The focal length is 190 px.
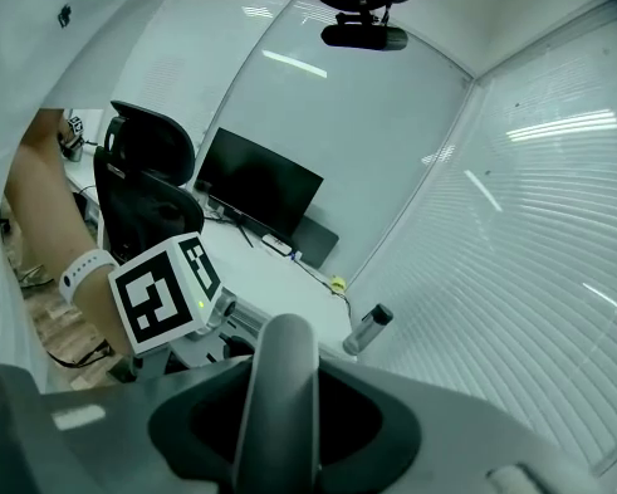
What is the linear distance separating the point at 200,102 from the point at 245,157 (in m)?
0.551

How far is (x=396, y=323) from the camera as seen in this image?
64.7 cm

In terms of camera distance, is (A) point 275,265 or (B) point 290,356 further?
(A) point 275,265

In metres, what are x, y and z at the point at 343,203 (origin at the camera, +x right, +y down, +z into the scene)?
(0.204, -0.255, 1.090)

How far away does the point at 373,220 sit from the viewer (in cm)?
110.2

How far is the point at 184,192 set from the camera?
400 mm

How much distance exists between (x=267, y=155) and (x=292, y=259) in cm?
58.3

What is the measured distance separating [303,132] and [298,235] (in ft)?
1.954

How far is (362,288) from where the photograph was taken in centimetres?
106.9

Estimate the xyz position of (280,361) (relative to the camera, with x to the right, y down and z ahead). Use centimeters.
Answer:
(-1.3, 5.8, 8.6)

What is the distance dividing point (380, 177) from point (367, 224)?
0.907 feet

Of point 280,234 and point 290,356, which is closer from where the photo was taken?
point 290,356

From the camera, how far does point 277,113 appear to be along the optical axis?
3.198ft

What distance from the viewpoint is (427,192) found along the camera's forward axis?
3.039ft

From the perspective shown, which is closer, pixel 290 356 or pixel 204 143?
pixel 290 356

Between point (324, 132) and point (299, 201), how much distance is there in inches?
16.93

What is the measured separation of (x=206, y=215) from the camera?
3.288 feet

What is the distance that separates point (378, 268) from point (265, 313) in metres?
0.689

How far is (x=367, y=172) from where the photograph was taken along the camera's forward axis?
1.037 meters

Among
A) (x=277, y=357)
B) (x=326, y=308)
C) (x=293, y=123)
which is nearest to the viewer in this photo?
(x=277, y=357)

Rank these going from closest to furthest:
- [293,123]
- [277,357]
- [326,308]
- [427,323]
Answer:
[277,357] < [427,323] < [326,308] < [293,123]

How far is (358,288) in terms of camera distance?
111.1cm

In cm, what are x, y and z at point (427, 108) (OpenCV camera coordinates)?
(70.7, -81.3, 90.2)
